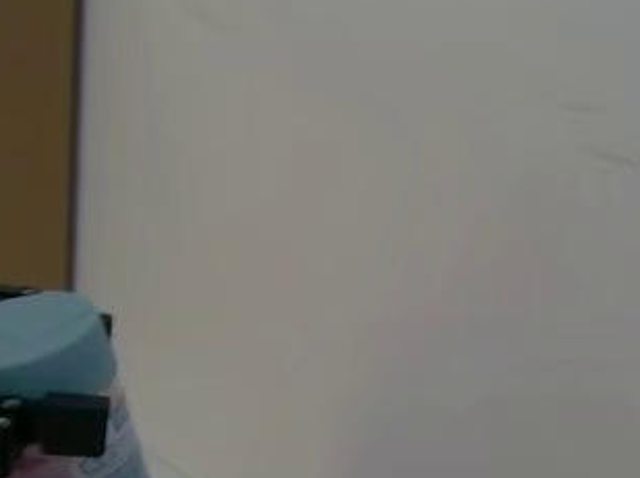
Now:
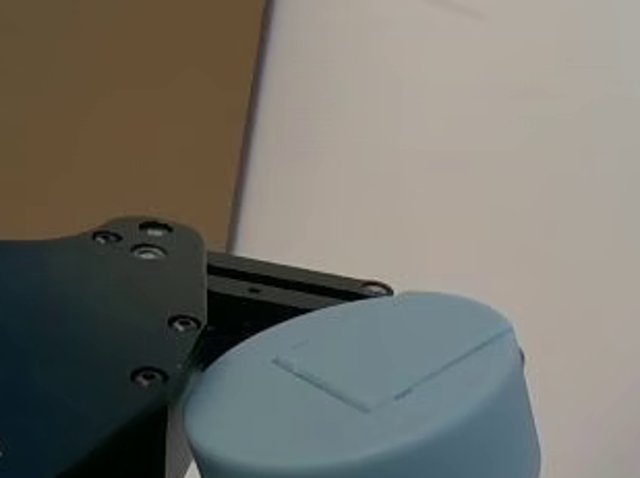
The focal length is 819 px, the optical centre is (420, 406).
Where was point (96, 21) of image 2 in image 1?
out of view
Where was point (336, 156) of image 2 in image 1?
[156, 172]
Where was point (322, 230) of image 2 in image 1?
[151, 242]
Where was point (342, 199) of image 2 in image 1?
[166, 211]
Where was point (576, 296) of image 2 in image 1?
[363, 277]
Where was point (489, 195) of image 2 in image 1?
[286, 195]
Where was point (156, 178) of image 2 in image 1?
out of view
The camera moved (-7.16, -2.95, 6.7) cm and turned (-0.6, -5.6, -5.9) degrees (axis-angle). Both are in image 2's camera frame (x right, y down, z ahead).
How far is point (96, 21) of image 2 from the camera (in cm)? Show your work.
In image 1: out of view, so can't triangulate
Depth by eye ≈ 63.7 cm
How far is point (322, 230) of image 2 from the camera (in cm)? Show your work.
In image 1: (151, 242)
Lens distortion: small
With the camera's turn undone = (151, 242) rotated by (0.6, 5.6, 5.9) degrees = (255, 215)
Parallax in x = 255 - 322 = -67 px
Pixels from centre = 255 - 420 = -165 px
Depth = (focal length · move right - pixels from centre · move ahead) / parallax = (819 · (-7.16) - (-165) · 6.7) / (-67) = (-5864.04 - (-1105.5)) / (-67) = -4758.54 / (-67) = 71.0 cm
